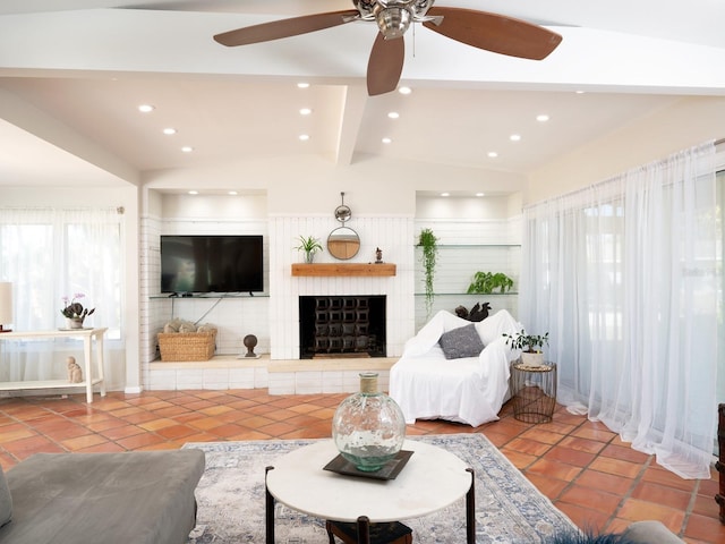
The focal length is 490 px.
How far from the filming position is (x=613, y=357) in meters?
4.00

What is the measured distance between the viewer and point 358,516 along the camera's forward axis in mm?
1732

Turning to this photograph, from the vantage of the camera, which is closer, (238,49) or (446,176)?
(238,49)

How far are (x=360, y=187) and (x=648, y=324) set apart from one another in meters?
3.28

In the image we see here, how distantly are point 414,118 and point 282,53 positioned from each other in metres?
1.90

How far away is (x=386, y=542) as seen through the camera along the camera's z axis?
2.01 metres

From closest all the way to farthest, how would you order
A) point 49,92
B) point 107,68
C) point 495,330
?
point 107,68, point 49,92, point 495,330

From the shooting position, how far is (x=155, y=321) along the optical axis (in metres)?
5.66

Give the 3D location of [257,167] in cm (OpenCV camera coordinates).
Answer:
(-119, -119, 554)

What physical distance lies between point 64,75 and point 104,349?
145 inches

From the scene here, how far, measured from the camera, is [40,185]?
17.1ft

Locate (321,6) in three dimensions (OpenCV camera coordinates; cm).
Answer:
(-21, -132, 242)

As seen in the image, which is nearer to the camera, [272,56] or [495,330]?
[272,56]

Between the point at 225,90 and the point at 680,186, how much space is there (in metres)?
3.13

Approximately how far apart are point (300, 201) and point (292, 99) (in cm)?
191

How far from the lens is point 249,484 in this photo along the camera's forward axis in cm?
294

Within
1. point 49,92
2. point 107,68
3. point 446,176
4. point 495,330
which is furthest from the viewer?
point 446,176

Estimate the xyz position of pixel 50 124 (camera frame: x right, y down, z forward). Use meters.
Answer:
(-2.32, -1.10, 3.63)

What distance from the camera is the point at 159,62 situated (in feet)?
8.04

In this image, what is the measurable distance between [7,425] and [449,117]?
4617 millimetres

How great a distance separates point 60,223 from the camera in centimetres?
528

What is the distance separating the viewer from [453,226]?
6145 millimetres

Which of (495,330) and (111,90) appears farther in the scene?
(495,330)
